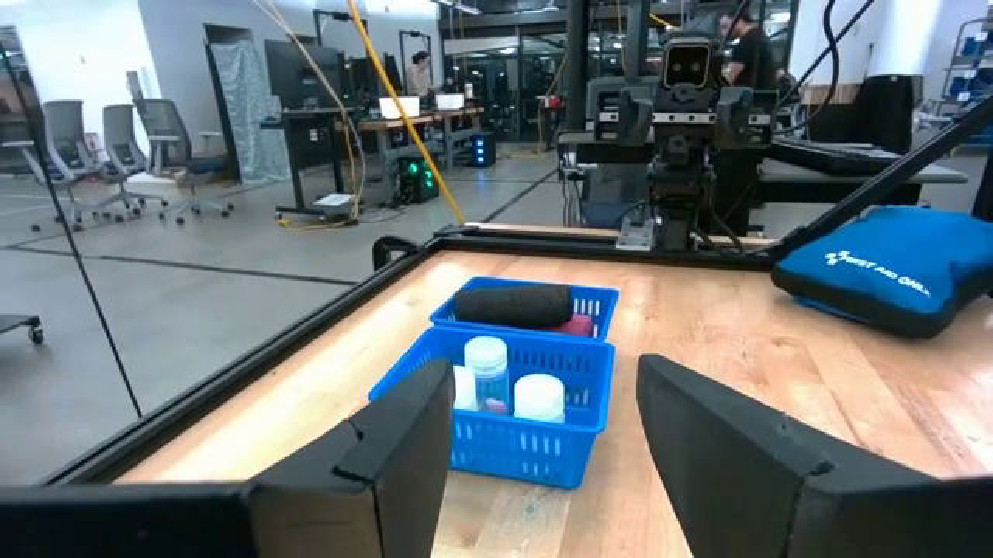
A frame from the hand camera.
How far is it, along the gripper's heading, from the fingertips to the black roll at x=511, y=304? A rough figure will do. 31 centimeters
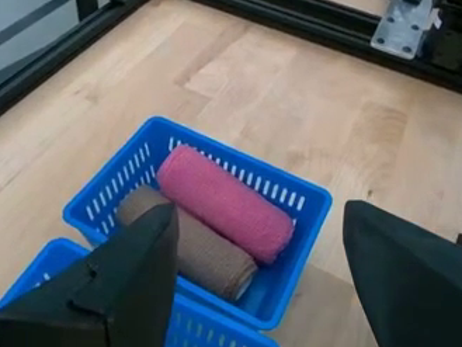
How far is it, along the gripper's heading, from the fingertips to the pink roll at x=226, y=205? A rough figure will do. 18 centimeters
